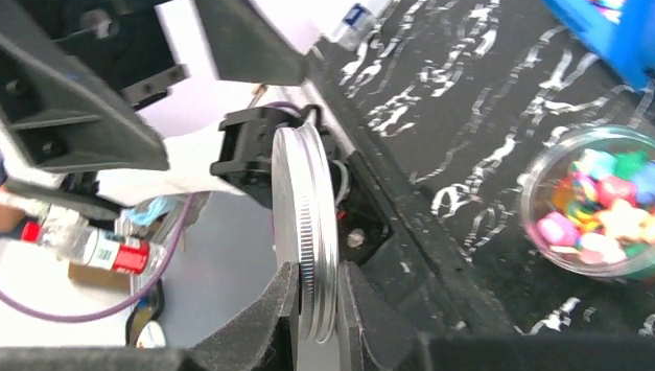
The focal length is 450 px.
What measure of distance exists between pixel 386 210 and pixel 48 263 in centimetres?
278.2

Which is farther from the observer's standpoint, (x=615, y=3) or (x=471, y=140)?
(x=471, y=140)

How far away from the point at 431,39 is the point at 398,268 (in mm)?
242

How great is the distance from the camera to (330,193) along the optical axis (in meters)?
0.14

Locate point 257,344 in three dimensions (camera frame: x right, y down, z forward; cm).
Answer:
(-1.2, 2.8, 7.9)

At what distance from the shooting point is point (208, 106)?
0.71 m

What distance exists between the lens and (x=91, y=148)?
0.676 ft

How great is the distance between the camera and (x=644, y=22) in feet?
0.80

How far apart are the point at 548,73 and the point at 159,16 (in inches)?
11.39

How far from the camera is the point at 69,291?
8.377 feet

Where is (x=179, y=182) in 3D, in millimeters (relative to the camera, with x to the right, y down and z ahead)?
(-156, -3, 477)

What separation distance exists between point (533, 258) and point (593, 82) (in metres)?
0.14

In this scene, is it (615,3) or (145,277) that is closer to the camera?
(615,3)

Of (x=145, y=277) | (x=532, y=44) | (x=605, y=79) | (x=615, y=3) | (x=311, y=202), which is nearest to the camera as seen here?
(x=311, y=202)

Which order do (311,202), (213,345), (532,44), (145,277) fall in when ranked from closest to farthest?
(213,345) → (311,202) → (532,44) → (145,277)

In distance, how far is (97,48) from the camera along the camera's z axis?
9.32 inches

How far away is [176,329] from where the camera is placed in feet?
2.32

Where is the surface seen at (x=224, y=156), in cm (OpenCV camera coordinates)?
(-9.7, -2.7, 42.7)

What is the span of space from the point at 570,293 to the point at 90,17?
329 millimetres

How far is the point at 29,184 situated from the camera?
1.673ft

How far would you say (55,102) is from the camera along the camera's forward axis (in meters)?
0.20

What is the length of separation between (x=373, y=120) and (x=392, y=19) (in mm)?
132

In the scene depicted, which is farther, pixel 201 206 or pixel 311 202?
pixel 201 206
